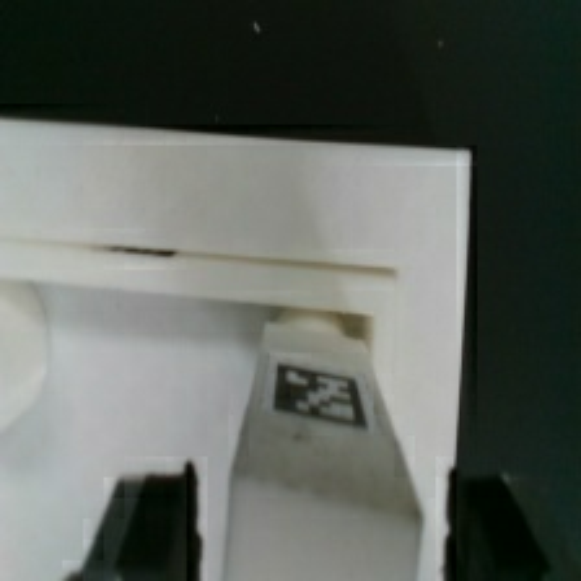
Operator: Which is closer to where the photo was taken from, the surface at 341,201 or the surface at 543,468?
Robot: the surface at 341,201
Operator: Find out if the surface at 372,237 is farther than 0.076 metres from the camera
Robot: yes
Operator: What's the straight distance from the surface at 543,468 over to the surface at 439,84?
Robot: 0.092 metres
